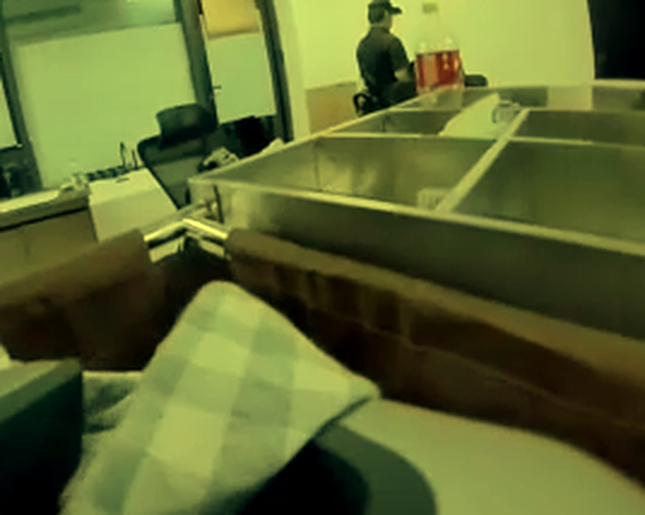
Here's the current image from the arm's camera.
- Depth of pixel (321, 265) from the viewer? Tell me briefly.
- Looks like 0.23 metres.
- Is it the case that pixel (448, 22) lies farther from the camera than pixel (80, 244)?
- Yes.
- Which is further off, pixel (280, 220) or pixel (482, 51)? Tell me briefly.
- The more distant is pixel (482, 51).
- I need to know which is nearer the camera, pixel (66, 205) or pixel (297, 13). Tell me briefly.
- Closer: pixel (66, 205)
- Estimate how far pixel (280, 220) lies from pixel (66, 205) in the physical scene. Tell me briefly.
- approx 1.77 metres
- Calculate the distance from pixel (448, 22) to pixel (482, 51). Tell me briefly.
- Best guess: 0.37 metres.
